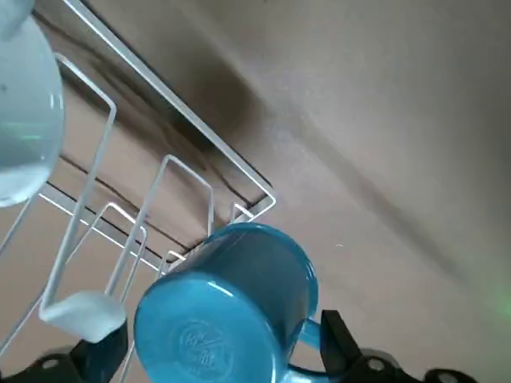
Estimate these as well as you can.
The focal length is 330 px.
Which way does the small blue mug @ (225, 318) slide in the picture if it's pulled away from the small white mug @ (8, 119), left or right?
right

Using column numbers that increase to the right, is the column of the small white mug @ (8, 119) the smaller number compared with the small blue mug @ (225, 318)?
yes

